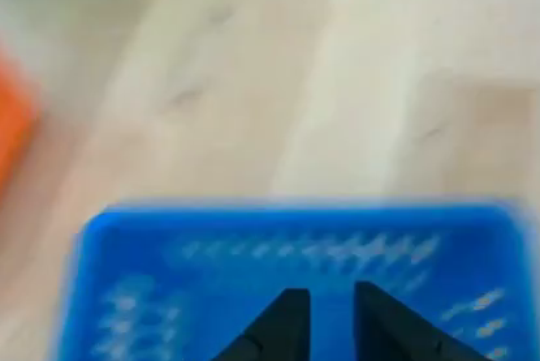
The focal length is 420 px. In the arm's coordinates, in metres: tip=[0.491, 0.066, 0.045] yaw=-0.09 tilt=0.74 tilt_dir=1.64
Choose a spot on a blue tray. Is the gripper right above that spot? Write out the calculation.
Blue tray: pixel (184, 269)
Where the gripper would land: (335, 319)
Error right in the picture ~ -0.053 m
Error up in the picture ~ 0.017 m
Picture right, in the arm's axes = (cos(yaw), sin(yaw)) = (cos(-0.09), sin(-0.09)) = (0.996, -0.090)
Picture up, in the arm's axes = (-sin(yaw), cos(yaw)) = (0.090, 0.996)
Move = error right * picture right + error up * picture up = -0.053 * (0.996, -0.090) + 0.017 * (0.090, 0.996) = (-0.051, 0.022) m
Target = tip + move = (0.491, 0.066) + (-0.051, 0.022) = (0.440, 0.088) m
Distance to move = sqrt((-0.051)**2 + 0.022**2) = 0.056 m
Lined up (within 0.02 m)? 0.056 >= 0.02, so no
